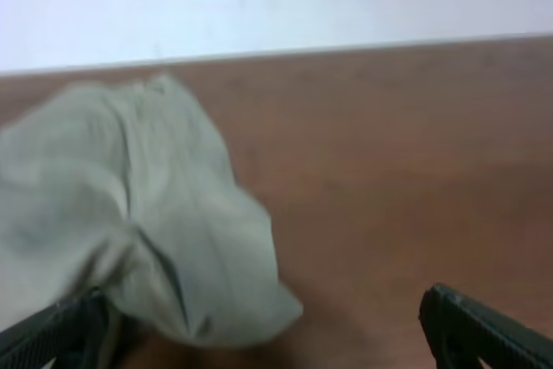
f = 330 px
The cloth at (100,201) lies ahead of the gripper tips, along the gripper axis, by 0.120 meters.
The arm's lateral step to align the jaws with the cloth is 0.108 meters left.
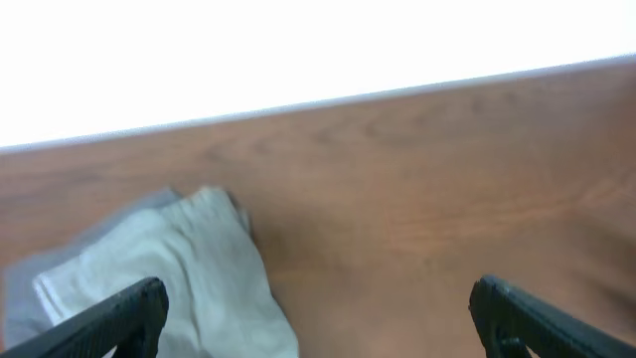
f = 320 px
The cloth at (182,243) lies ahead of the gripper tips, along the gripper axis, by 0.221 meters.
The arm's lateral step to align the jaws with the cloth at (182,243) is 0.154 meters left.
